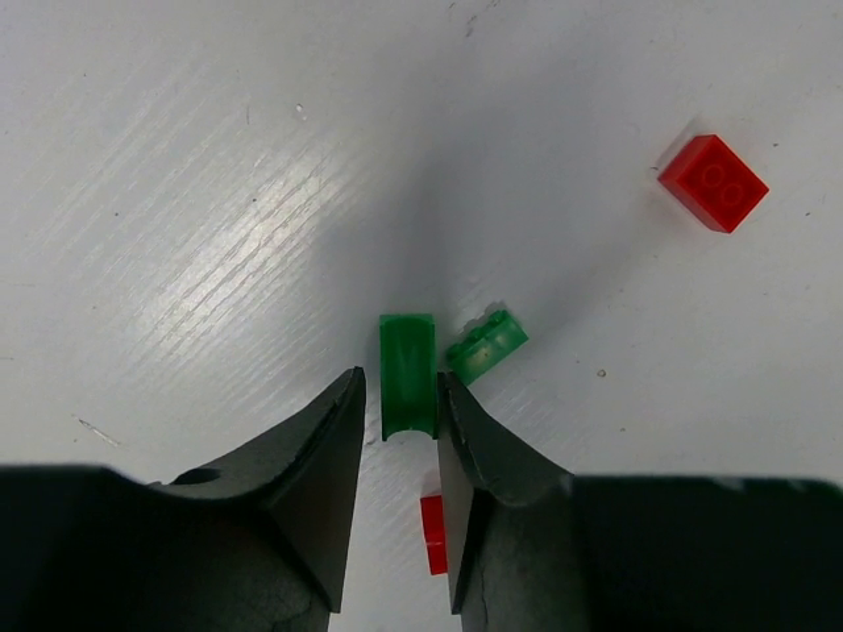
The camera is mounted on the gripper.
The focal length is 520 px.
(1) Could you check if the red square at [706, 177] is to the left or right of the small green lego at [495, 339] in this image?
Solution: Right.
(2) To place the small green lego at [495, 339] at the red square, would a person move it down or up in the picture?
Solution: Up.
